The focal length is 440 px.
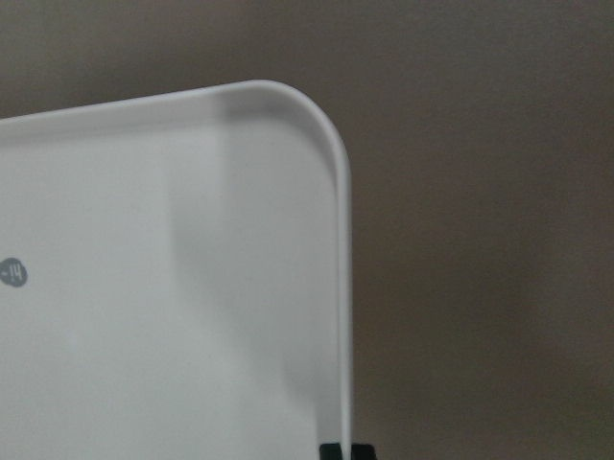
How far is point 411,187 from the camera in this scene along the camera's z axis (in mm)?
252

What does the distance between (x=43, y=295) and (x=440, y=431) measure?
229mm

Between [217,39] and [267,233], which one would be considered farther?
[217,39]

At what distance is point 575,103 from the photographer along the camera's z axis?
0.224 meters

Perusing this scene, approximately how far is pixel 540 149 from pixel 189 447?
0.730 feet

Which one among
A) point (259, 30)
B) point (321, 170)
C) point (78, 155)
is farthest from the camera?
point (259, 30)

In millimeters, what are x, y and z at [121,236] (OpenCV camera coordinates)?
(-80, 3, 189)

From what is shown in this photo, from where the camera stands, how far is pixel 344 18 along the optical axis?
252 millimetres

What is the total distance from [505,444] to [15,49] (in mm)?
420

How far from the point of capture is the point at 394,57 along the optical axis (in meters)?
0.247

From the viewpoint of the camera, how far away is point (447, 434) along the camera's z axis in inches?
10.32

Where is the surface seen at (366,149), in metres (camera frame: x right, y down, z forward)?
(0.034, -0.046, 0.257)

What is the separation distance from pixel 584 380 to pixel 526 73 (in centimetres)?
16.6

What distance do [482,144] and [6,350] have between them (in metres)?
0.267

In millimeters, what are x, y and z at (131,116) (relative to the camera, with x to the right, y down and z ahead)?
(-74, -47, 187)

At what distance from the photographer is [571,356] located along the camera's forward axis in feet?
0.779

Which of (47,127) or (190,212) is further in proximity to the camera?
(47,127)

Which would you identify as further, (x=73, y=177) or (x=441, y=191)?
(x=441, y=191)

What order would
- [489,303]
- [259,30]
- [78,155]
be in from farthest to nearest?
[259,30] → [489,303] → [78,155]

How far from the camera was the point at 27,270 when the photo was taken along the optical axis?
0.684 ft

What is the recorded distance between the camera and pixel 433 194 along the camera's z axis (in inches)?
9.80

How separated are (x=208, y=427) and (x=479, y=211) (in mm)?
174

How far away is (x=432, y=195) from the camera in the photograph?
0.249 metres
